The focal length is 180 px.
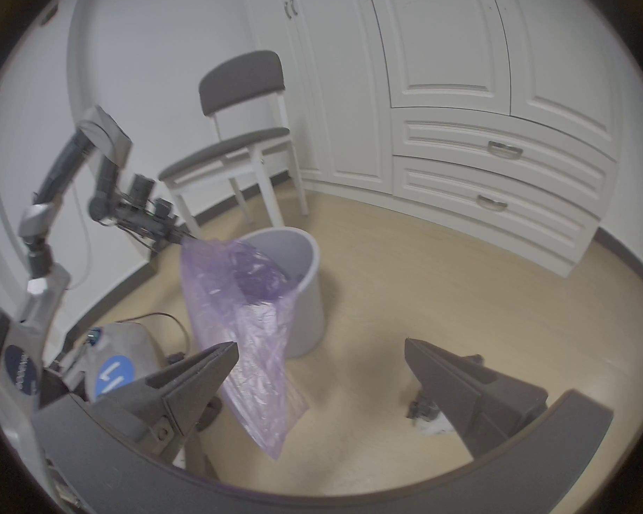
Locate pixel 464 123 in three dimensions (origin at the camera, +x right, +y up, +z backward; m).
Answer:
(0.437, 0.402, -0.381)

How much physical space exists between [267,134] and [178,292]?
0.706m

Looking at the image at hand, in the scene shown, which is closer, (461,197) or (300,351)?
(300,351)

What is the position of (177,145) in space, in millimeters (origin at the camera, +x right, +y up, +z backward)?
(-869, 671, -797)

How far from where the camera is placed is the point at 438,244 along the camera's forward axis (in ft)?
1.936

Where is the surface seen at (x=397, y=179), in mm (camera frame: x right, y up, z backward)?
(318, 322, -694)

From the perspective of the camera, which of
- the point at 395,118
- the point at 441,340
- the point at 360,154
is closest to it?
the point at 441,340

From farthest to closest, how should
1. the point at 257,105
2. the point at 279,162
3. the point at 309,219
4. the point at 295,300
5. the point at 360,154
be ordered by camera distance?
1. the point at 279,162
2. the point at 257,105
3. the point at 309,219
4. the point at 360,154
5. the point at 295,300

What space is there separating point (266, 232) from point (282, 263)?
0.088 meters

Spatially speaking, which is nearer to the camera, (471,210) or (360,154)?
(471,210)

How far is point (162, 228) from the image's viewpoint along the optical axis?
30.7cm

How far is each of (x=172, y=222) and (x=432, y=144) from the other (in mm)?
800

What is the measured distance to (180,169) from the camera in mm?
397

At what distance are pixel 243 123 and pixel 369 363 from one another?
1474 mm

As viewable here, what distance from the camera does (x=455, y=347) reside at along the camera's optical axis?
334mm

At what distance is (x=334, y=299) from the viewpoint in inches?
20.02

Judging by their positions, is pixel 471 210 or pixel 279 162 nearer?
pixel 471 210

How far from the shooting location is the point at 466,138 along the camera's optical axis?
0.406 m

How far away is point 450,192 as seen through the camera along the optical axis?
0.556 meters

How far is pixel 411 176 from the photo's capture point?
2.093 feet

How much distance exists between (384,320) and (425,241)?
1.198 feet

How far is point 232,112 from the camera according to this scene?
0.926 m

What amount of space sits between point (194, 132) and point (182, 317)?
107.1cm
